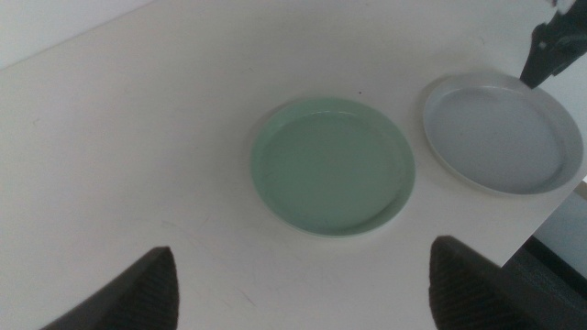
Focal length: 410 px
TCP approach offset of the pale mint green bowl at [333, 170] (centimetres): 33
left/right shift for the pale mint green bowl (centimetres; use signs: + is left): -4
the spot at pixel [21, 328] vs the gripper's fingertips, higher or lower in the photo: lower
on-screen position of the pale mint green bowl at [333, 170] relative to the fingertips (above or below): above
